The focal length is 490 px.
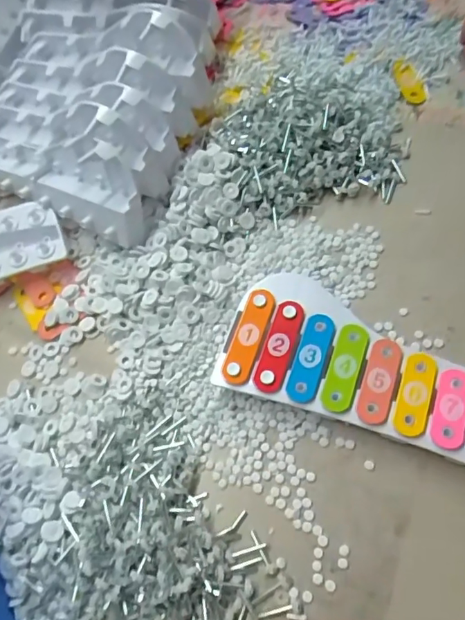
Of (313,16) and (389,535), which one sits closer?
(389,535)

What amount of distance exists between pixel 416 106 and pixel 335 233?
0.603 feet

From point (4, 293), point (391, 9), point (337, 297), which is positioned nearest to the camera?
point (337, 297)

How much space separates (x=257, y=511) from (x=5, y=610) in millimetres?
209

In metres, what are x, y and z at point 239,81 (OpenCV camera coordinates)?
(0.009, -0.269, 0.573)

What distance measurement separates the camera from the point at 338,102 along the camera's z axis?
1.608 feet

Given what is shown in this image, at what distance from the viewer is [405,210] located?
475 millimetres

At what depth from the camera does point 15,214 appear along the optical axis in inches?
19.00

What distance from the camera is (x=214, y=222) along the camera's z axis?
475 mm

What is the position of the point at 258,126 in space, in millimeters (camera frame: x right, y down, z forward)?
(26, -184, 489)

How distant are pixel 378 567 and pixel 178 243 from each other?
317 millimetres

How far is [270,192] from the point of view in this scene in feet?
1.60

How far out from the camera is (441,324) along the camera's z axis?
0.42 metres

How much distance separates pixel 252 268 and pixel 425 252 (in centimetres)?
16.4

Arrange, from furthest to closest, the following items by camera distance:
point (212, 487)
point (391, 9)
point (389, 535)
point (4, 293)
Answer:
point (391, 9), point (4, 293), point (212, 487), point (389, 535)

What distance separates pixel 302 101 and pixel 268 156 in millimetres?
65

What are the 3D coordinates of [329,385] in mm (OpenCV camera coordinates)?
(76, 59, 380)

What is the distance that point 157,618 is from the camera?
0.35 m

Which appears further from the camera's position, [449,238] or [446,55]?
[446,55]

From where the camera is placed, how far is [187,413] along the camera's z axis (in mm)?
423

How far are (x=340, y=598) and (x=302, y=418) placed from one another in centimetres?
13.1

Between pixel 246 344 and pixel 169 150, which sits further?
pixel 169 150

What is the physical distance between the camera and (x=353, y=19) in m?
0.59
